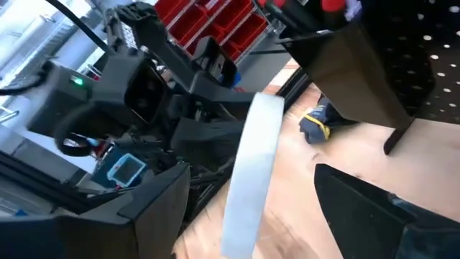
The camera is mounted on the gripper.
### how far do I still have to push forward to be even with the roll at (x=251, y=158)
Roughly 1.2cm

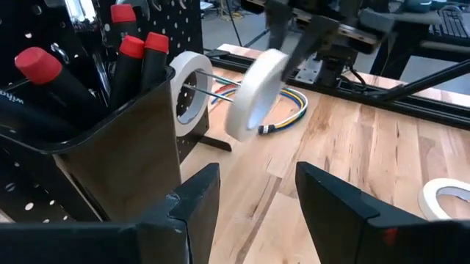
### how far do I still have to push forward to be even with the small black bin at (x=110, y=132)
Roughly 2.7cm

